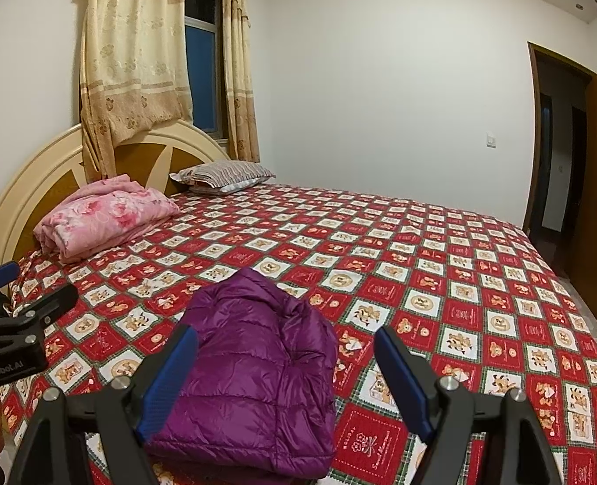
**Order point [94, 168] and point [445, 71] by distance to the camera: which is closest?**
Point [94, 168]

**Point [160, 193] is further than point [91, 398] by how much?**
100.8 centimeters

**Taking depth into account, what's the distance between point [445, 71] and point [160, 193]?**
223.7 centimeters

**What's the depth of point [478, 377] in this frame?**
32.5 centimeters

**how far away is point [206, 103] from the camera in this shot**
175.6 centimeters

